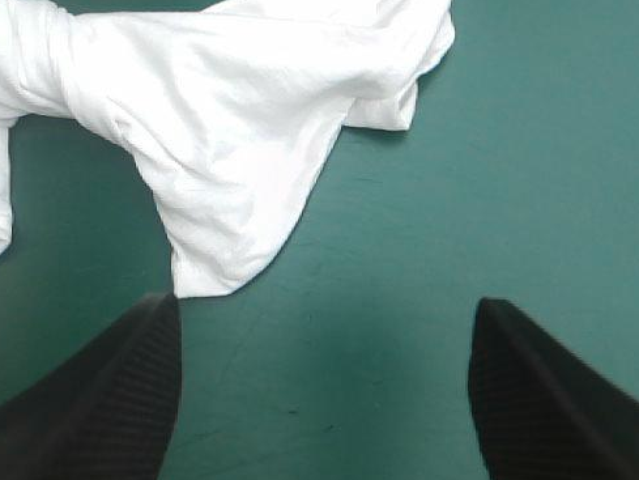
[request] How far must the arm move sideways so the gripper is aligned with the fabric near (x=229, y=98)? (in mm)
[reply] left 51 millimeters
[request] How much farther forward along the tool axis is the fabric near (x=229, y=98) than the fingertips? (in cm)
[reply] 23.9 centimeters
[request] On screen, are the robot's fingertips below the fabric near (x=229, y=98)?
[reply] yes
